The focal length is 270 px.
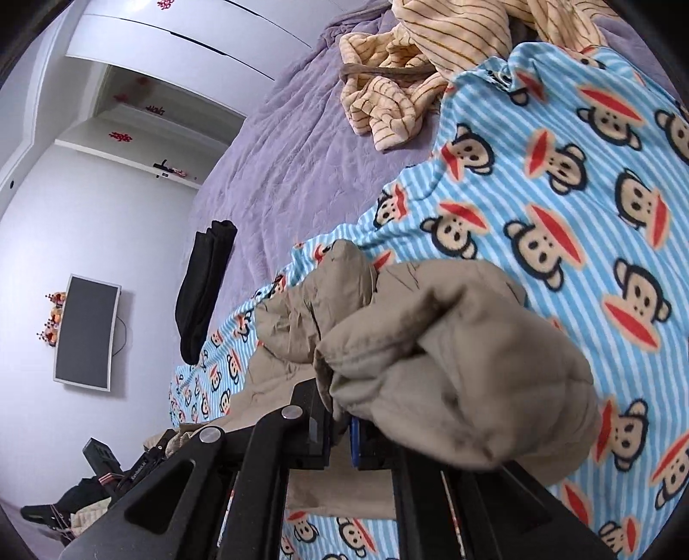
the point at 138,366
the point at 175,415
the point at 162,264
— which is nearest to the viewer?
the point at 175,415

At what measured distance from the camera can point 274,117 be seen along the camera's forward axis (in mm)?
778

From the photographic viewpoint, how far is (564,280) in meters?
0.178

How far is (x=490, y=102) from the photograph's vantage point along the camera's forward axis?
0.647ft

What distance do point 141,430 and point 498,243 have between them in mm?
1982

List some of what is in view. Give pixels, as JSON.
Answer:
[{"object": "dark screen", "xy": [88, 331]}]

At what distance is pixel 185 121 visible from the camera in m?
2.381

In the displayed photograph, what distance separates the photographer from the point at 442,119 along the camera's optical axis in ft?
0.881

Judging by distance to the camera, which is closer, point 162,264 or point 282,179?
point 282,179

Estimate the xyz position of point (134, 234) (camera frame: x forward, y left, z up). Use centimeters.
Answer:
(154.2, 156.4, 45.5)

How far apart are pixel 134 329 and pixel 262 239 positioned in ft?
4.862

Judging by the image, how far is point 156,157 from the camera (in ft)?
5.758

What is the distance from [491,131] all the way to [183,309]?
100.5 cm

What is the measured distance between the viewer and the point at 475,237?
0.258m

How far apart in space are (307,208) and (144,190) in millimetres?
2040

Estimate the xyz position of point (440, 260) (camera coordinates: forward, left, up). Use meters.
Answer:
(0.281, -0.116, 0.037)

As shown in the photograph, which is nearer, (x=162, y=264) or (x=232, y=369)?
(x=232, y=369)

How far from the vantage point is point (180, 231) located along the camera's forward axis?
73.57 inches
